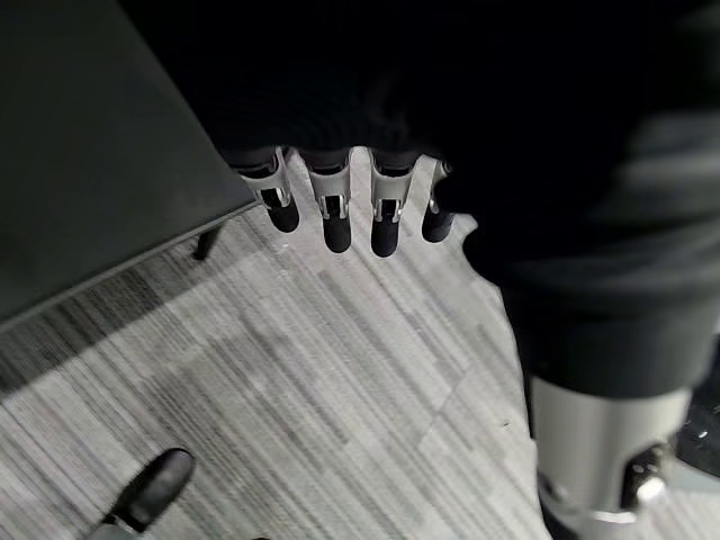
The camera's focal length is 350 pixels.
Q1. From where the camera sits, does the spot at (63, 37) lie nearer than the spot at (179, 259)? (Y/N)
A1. Y

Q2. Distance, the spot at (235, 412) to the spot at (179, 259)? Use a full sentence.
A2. The Euclidean distance from the spot at (235, 412) to the spot at (179, 259) measures 0.300 metres.

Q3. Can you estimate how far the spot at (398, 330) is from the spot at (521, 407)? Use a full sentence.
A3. Going straight from the spot at (521, 407) to the spot at (398, 330) covers 0.440 metres.

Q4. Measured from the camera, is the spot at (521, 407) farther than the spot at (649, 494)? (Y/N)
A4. Y

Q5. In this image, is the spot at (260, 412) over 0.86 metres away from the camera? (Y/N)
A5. N

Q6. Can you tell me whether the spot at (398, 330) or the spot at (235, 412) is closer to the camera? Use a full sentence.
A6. In the comparison between the spot at (398, 330) and the spot at (235, 412), the closer to the camera is the spot at (235, 412).

